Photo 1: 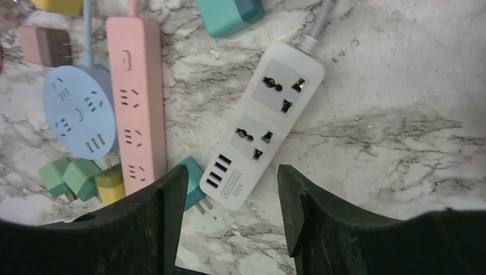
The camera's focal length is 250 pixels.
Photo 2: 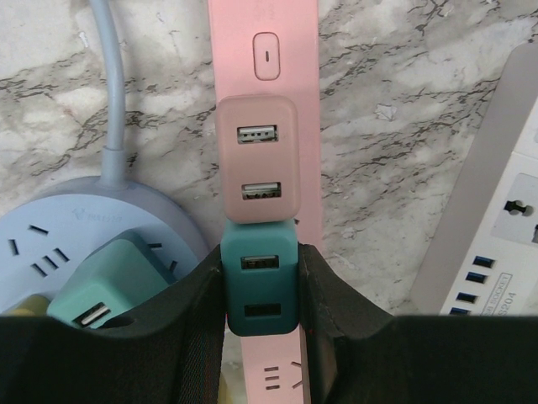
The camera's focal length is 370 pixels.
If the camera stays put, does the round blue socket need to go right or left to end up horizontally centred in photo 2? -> right
